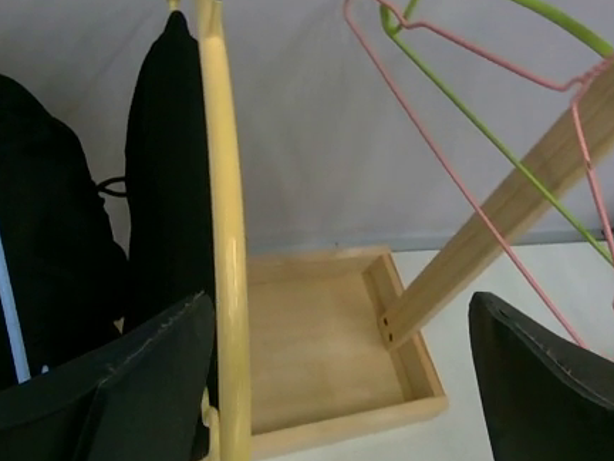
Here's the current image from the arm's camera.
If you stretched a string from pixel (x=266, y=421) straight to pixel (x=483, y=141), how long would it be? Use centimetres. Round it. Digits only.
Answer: 45
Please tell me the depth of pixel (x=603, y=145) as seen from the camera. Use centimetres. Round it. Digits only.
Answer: 40
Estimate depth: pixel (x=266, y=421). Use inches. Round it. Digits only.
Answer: 25
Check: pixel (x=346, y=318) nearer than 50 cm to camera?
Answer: no
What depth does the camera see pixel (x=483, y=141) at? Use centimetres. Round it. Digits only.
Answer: 73
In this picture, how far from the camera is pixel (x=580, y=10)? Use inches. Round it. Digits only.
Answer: 23
